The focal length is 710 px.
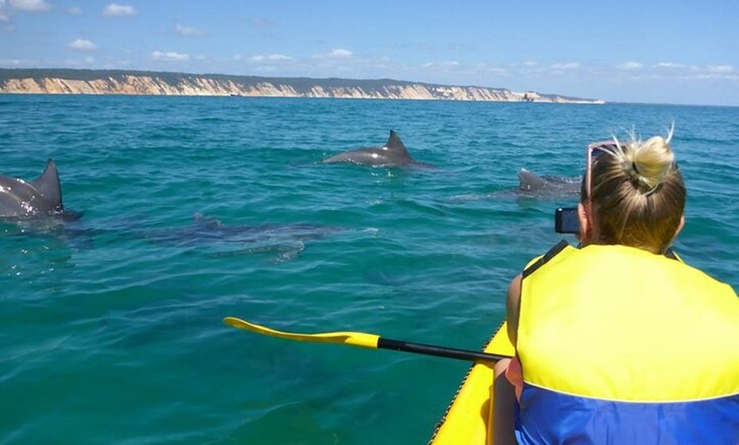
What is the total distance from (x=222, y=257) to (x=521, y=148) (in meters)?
20.8

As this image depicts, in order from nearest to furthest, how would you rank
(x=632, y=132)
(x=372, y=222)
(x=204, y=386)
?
(x=632, y=132)
(x=204, y=386)
(x=372, y=222)

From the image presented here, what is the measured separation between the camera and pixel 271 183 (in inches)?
669

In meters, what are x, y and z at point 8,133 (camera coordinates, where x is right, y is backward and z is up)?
(-14.24, -27.80, 3.50)

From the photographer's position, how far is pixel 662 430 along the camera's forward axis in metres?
2.53

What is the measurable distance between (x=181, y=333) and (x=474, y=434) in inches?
161

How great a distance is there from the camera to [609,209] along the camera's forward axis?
9.39ft

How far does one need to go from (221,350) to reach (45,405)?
1.60m

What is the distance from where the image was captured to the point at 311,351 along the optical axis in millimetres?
6730

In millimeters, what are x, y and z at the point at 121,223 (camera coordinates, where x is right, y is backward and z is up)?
(-4305, -12266, -22)

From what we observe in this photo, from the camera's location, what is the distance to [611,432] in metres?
2.54

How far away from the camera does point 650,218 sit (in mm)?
2814

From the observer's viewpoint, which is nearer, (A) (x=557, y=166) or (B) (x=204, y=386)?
(B) (x=204, y=386)

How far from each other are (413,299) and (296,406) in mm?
2823

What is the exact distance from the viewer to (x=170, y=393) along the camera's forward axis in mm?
5883

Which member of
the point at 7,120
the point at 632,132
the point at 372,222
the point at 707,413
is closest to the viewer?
the point at 707,413

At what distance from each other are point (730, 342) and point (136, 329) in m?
6.01

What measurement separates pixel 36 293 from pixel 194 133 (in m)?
23.1

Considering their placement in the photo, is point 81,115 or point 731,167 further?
point 81,115

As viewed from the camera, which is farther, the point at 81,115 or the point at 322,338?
the point at 81,115

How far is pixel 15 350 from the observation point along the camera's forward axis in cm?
669

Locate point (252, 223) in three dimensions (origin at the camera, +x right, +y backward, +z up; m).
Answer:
(-2.08, -12.55, -0.02)

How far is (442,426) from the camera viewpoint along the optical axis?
159 inches
